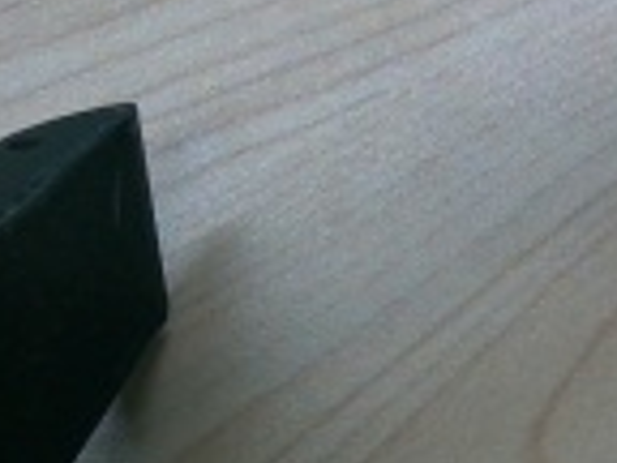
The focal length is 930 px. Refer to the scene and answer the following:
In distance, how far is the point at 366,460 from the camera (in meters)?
0.086

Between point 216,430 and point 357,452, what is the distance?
0.013 m

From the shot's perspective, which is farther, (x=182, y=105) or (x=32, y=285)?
(x=182, y=105)

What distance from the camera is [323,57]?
0.330 ft

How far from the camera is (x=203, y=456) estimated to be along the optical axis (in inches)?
3.53

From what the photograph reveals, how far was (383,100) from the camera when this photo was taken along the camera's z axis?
0.320ft

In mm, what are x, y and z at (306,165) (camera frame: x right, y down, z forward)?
(0, -7, 97)

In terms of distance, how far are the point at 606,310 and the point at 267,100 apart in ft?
0.135

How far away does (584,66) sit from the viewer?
0.095 metres

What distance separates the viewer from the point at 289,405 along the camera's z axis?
3.52 inches

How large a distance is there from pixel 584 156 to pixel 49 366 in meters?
0.052

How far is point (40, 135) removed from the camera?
0.264 ft

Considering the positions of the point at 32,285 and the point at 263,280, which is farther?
the point at 263,280

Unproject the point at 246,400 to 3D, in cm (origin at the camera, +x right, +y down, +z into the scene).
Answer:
(-0.5, 1.5, 9.0)

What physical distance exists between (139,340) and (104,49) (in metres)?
0.035

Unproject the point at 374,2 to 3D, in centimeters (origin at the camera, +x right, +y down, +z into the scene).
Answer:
(0.7, -2.5, 10.2)

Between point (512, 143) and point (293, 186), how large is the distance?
0.023 m

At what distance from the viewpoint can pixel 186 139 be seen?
0.329 feet

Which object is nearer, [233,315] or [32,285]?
[32,285]

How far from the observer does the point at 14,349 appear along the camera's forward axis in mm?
69

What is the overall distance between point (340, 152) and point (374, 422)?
0.089 feet
